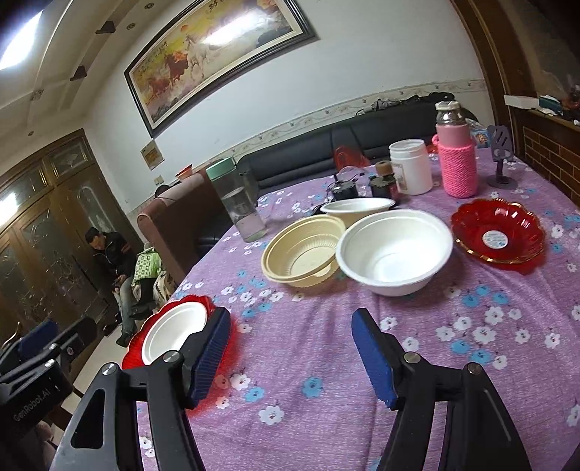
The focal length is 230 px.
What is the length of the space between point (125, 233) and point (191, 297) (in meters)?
3.284

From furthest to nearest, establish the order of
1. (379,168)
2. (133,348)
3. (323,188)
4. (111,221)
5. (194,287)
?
(111,221) → (323,188) → (194,287) → (379,168) → (133,348)

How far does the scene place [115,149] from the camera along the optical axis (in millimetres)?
2260

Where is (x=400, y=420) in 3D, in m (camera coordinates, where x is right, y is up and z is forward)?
(0.031, -0.050, 0.043)

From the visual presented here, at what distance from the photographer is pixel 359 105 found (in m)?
1.444

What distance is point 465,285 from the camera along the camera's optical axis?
0.213 m

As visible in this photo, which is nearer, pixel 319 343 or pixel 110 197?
pixel 319 343

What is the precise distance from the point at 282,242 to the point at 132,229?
3394mm

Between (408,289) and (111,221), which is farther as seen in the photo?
(111,221)

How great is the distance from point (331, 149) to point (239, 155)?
889 millimetres

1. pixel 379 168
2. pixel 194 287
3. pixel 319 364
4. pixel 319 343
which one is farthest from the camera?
pixel 194 287

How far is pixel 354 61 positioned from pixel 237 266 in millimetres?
1652

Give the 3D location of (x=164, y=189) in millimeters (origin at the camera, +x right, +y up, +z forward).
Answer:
(-1269, 483, 2064)

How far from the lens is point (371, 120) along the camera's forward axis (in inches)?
52.21

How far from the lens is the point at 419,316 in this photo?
0.216m

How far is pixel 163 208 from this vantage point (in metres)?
1.296

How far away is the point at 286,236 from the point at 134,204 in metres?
3.219

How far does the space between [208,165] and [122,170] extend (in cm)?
166.4

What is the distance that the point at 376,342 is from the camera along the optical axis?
0.266 ft

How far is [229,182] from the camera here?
0.502 m

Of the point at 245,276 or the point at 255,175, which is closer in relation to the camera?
the point at 245,276

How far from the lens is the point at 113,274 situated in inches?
74.60

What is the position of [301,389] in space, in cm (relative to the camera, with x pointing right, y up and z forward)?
(1.1, -15.8, 19.8)
